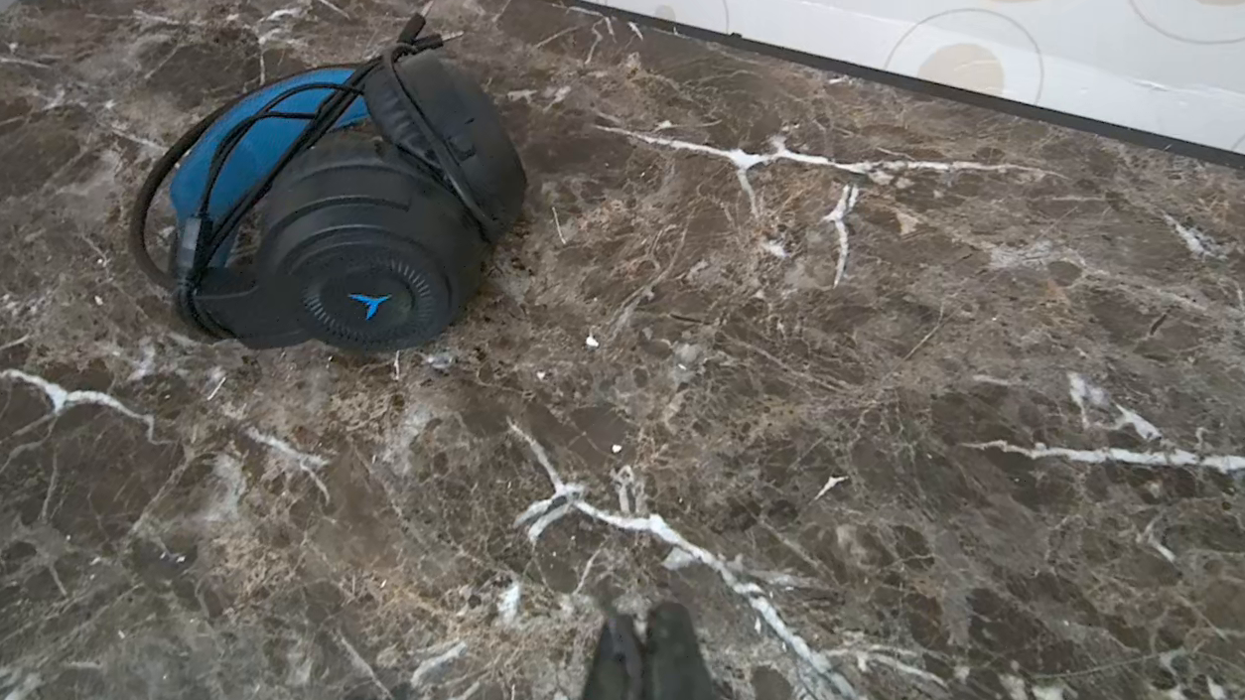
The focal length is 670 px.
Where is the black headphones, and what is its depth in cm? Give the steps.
Position in the image: (386, 212)
Edge pixels: (173, 298), (505, 132)
Apparent span = √((505 − 173)² + (298 − 132)²) = 371 px
Actual span ≈ 17.1 cm
Distance from the camera = focal length × actual span ÷ apparent span = 670 × 17.1 ÷ 371 = 30.9 cm
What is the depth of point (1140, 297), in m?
0.36
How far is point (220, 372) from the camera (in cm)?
35.5
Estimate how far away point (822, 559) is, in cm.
29.3
